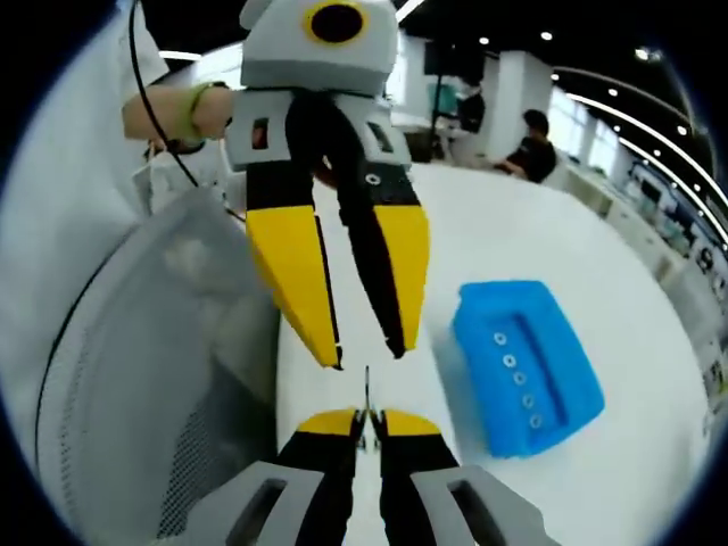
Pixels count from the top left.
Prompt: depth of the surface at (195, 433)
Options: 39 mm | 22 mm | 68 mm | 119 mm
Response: 119 mm

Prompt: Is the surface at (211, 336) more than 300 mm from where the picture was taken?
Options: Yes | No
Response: No

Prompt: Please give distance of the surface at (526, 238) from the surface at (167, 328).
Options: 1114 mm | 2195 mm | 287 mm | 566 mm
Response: 566 mm

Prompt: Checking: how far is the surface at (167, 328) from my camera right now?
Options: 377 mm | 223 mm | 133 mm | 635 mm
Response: 133 mm

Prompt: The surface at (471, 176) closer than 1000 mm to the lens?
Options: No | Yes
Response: Yes

